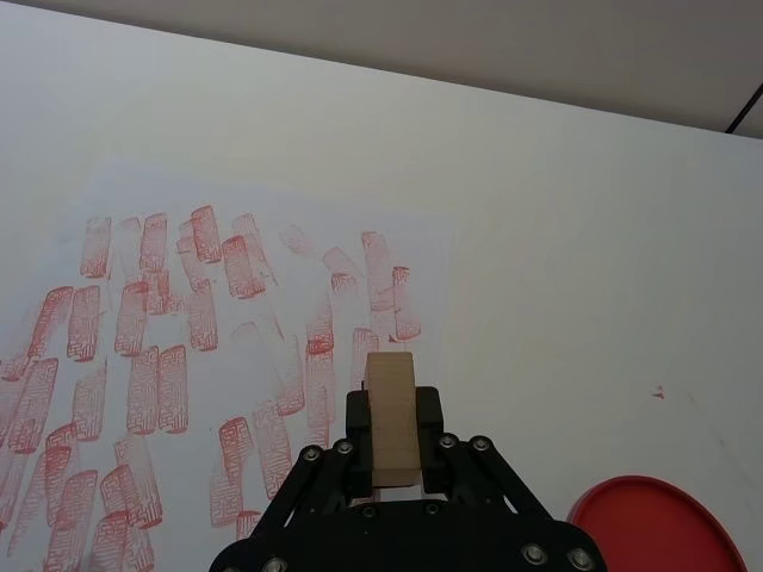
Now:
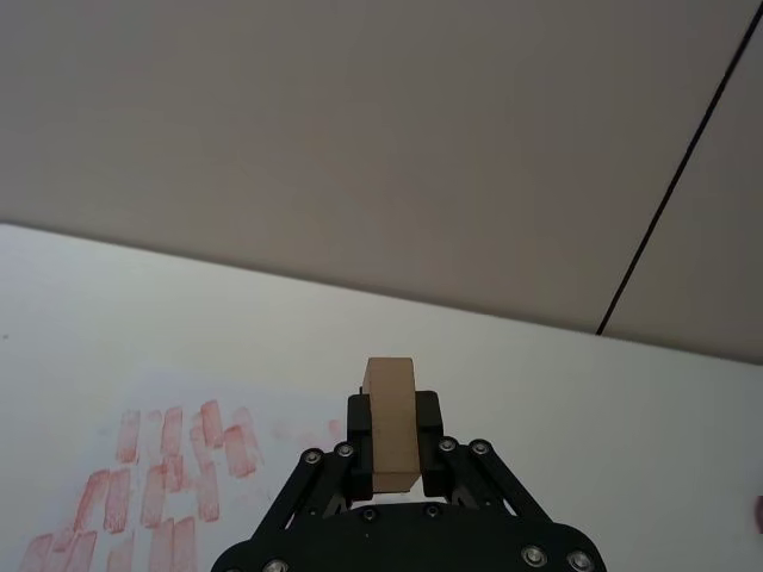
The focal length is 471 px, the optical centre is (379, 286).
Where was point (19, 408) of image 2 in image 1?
out of view
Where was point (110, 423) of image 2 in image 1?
[72, 231]
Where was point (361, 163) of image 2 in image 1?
out of view
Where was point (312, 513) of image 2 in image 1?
on the gripper
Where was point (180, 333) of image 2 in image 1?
[161, 124]
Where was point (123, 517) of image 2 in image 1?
[92, 343]
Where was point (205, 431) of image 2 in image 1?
[197, 243]
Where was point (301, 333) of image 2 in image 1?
[322, 125]
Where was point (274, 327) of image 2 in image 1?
[287, 117]
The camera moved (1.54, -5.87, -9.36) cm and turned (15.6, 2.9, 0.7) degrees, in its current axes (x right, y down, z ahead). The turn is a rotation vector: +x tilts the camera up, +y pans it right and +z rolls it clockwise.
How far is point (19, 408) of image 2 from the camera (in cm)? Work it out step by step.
Match in image 1: out of view, so can't triangulate
Estimated depth ~ 33.7 cm
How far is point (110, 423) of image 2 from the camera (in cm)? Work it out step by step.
Match in image 1: (72, 231)
Lens distortion: small
Without the rotation = (72, 231) rotated by (-15.6, -2.9, -0.7) degrees = (35, 365)
Shift in x = 35 - 110 = -75 px
Pixels from centre = 35 - 379 = -344 px
Depth = (focal length * move right - pixels from centre * move ahead) / shift = (471 * 1.54 - (-344) * (-9.36)) / (-75) = (725.34 - 3219.84) / (-75) = -2494.5 / (-75) = 33.3 cm
